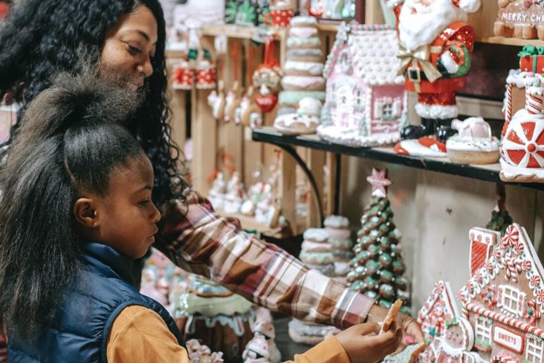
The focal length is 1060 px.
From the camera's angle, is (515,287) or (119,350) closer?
(119,350)

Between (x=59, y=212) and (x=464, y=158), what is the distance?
86 cm

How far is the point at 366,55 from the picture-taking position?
7.77ft

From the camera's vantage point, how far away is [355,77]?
2.38 meters

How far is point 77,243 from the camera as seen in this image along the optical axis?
162cm

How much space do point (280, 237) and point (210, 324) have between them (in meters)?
0.53

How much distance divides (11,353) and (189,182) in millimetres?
654

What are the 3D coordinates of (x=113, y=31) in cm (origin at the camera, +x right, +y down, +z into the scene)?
(-29, -27, 191)

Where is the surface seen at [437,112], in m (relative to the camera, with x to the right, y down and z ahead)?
(0.34, -0.14, 2.22)

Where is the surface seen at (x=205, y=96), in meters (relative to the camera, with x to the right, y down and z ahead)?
(-0.20, -0.26, 3.27)

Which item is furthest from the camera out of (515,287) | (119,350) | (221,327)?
(221,327)

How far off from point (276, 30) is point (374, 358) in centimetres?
130

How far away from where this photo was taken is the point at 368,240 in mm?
2439

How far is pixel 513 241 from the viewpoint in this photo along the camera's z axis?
2011mm

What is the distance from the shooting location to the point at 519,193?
2.36 metres

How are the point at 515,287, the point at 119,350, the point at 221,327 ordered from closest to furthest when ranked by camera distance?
1. the point at 119,350
2. the point at 515,287
3. the point at 221,327

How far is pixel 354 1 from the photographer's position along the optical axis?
8.49 feet

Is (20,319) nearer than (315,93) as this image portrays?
Yes

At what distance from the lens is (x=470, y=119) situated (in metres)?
2.11

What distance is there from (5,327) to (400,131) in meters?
1.04

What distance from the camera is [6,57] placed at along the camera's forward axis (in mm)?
1967

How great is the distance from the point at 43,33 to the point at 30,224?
0.50m

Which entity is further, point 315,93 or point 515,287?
point 315,93
